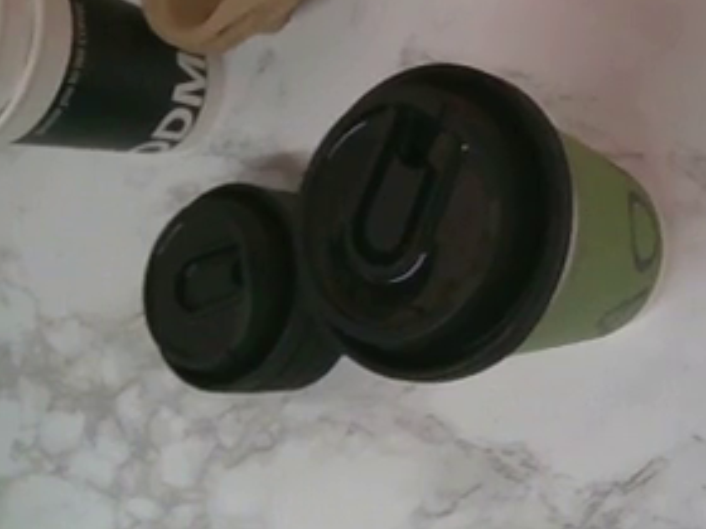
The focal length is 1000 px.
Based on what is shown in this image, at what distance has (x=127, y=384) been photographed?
52.8 cm

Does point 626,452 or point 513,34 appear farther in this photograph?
point 513,34

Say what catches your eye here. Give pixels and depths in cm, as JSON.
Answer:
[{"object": "lidless cup", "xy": [26, 61], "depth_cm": 40.8}]

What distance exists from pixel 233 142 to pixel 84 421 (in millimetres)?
172

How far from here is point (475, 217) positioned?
0.251m

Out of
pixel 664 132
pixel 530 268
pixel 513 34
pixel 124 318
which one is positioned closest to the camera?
pixel 530 268

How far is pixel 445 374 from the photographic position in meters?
0.266

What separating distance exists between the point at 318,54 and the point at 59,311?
0.217 metres

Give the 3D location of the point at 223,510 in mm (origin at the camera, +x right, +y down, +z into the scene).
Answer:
(-58, 113, 478)

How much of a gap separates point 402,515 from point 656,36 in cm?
21.6

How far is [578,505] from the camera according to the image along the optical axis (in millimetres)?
360

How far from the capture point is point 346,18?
450 mm

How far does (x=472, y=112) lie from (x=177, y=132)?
26.1 cm

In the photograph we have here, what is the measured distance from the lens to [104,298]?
1.789 ft

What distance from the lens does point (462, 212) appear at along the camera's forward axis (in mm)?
254

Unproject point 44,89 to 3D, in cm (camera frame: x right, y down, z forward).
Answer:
(-12.3, -7.1, 42.0)

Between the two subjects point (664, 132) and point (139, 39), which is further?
point (139, 39)

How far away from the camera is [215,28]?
42.7 centimetres
